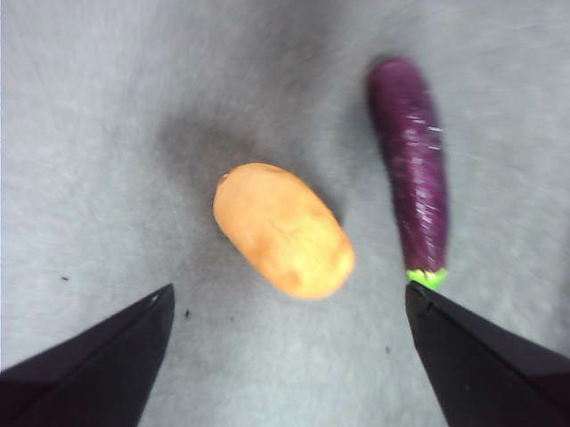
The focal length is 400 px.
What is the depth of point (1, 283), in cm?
23.1
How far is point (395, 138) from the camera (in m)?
0.27
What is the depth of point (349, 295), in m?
0.29
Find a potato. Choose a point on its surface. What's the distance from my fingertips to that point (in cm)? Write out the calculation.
Where the fingertips would meet: at (291, 295), depth ≈ 13.3 cm
Potato: at (283, 229), depth ≈ 21.8 cm
Forward = object depth - fingertip depth = 21.8 - 13.3 = 8.5 cm
Right of the fingertips ≈ -0.4 cm
Down from the fingertips ≈ -1.9 cm
Total distance = √(forward² + right² + down²) = √(8.5² + (-0.4)² + (-1.9)²) = 8.7 cm
